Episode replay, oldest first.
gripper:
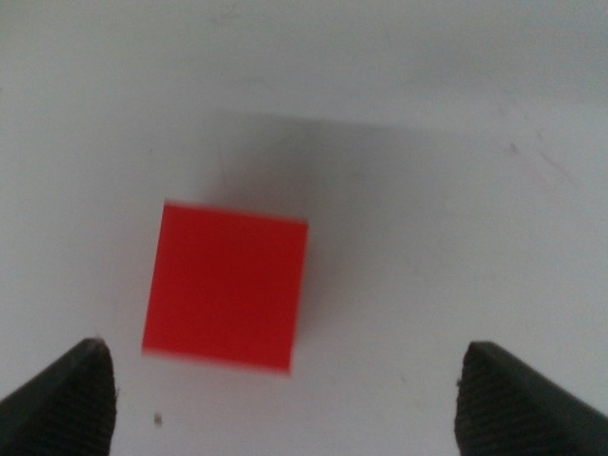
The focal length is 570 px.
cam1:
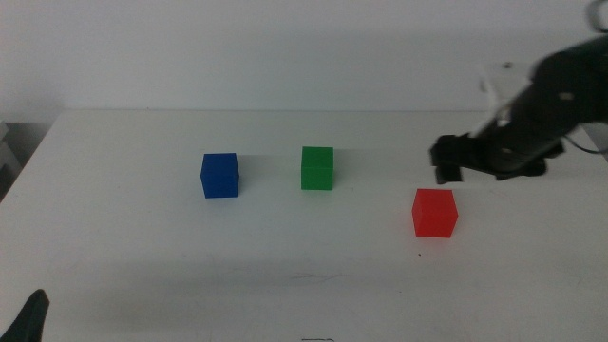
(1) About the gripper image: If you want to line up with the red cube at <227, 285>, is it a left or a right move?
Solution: Left.
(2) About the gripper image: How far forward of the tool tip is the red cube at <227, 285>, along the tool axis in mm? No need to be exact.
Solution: 70 millimeters.
